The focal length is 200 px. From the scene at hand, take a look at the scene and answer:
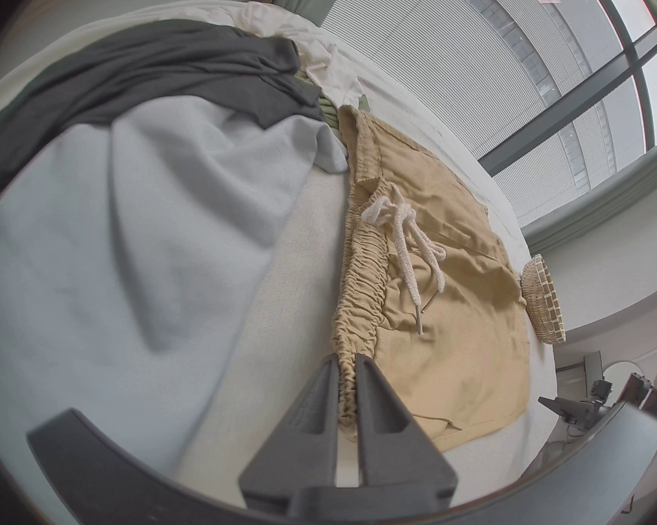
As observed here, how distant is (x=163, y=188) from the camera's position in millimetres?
81

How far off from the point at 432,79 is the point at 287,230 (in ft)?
4.207

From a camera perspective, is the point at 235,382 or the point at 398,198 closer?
the point at 235,382

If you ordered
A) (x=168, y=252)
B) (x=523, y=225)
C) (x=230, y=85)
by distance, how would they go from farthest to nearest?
(x=523, y=225), (x=230, y=85), (x=168, y=252)

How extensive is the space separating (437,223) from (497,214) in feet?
2.001

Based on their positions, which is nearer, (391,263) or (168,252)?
(168,252)

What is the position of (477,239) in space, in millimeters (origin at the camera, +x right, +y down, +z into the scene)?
(186, -27, 211)

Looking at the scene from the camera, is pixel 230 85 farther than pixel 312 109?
No

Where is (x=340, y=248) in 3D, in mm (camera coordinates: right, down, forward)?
(9, -11, 157)

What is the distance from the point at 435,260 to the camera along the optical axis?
0.149 meters

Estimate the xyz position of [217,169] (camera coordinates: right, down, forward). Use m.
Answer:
(-0.062, -0.050, 0.096)

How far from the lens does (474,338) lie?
0.193 m

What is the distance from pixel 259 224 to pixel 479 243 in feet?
0.827

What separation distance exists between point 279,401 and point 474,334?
22.3 cm

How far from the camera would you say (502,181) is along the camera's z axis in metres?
1.032

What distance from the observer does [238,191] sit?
10.5 cm

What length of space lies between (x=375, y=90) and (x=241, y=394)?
56.3 cm

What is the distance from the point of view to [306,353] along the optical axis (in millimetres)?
114

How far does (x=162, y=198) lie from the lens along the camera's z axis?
0.080 metres

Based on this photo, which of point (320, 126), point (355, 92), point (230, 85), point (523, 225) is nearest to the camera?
point (230, 85)

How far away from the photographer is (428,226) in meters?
0.190

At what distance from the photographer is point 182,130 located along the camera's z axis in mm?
82

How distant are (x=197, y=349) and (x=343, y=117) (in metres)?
0.259
